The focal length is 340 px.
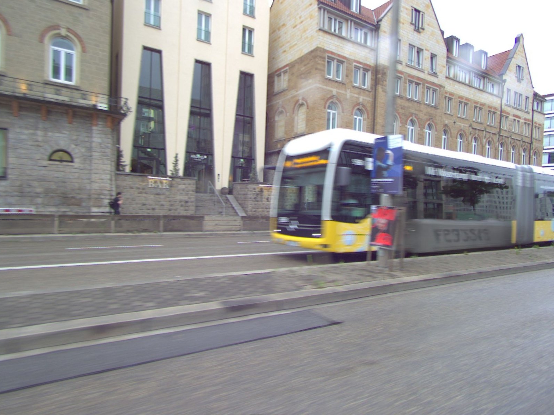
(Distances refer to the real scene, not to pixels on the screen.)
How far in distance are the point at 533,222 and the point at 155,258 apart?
15227 mm

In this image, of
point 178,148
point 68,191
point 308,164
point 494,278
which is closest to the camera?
point 494,278

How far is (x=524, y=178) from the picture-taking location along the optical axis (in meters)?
14.4

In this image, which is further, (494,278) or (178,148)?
(178,148)

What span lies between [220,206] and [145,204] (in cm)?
529

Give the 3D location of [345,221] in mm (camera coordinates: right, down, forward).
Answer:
(1723, 351, 8788)

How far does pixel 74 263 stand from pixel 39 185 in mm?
11394

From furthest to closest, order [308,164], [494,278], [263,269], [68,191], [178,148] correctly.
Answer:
1. [178,148]
2. [68,191]
3. [308,164]
4. [494,278]
5. [263,269]

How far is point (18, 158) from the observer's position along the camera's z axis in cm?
1563

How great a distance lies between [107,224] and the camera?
14.4 metres

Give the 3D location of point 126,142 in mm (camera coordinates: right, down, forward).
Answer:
(-10368, -4308, 22984)

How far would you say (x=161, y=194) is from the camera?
20.1 metres

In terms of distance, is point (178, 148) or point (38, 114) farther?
point (178, 148)

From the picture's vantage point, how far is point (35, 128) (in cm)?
1605

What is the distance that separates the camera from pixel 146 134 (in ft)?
78.6

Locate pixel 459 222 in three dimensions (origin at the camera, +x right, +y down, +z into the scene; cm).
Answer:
(602, 47, 1164)

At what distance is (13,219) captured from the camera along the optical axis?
41.3 ft

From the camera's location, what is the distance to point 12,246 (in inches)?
395

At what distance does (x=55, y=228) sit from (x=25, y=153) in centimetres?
515

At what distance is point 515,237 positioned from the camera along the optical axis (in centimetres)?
1394

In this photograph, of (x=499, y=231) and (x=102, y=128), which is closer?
(x=499, y=231)

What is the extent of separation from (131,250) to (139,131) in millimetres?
16167

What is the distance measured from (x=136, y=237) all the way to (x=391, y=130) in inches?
443
